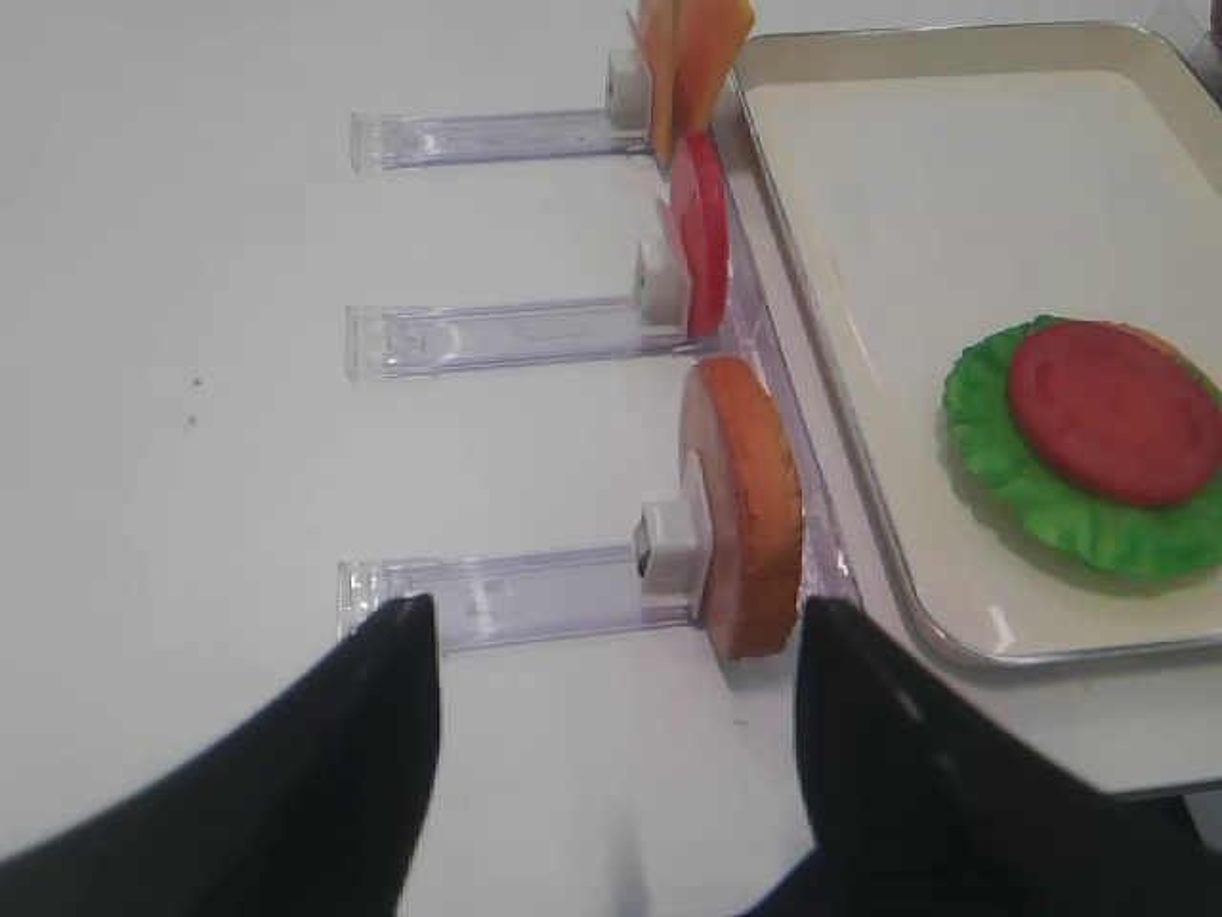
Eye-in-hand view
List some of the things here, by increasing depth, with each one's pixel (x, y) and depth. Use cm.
- brown toy bread slice: [737, 436]; 26.6 cm
- white plastic block: [673, 541]; 30.8 cm
- green toy lettuce: [1108, 535]; 34.2 cm
- red toy tomato slice: [1119, 417]; 35.9 cm
- red toy tomato slice: [697, 203]; 35.9 cm
- white plastic block: [661, 277]; 38.7 cm
- clear plastic rail: [382, 342]; 40.8 cm
- white plastic block: [627, 85]; 46.9 cm
- white tray: [934, 193]; 47.5 cm
- clear plastic rail: [379, 142]; 48.7 cm

